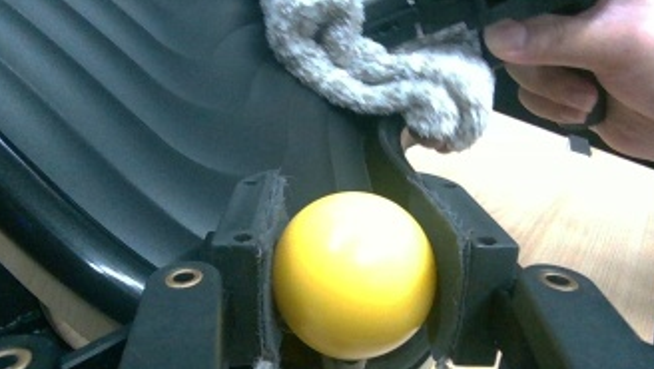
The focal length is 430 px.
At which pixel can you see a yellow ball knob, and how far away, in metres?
(353, 274), 0.080 metres

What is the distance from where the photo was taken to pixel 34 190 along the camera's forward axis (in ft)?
0.304

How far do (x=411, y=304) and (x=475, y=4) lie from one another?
143 mm

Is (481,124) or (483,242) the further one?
(481,124)

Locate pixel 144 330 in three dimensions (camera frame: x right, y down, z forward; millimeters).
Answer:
(-26, 21, 59)

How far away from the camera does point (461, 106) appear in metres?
0.192

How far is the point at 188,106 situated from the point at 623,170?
487 mm

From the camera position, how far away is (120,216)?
9.4 centimetres

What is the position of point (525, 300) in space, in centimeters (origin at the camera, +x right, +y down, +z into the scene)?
(3.2, 1.9, 7.0)

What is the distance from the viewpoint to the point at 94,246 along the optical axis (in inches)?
3.27

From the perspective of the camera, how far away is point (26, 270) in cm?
8.5

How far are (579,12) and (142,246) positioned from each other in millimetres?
193

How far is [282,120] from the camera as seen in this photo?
17.4cm

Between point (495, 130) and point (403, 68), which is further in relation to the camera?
point (495, 130)

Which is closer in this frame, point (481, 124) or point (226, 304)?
point (226, 304)

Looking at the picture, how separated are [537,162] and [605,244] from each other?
124mm

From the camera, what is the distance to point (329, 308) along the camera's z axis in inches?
3.10

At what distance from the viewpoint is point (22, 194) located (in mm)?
89
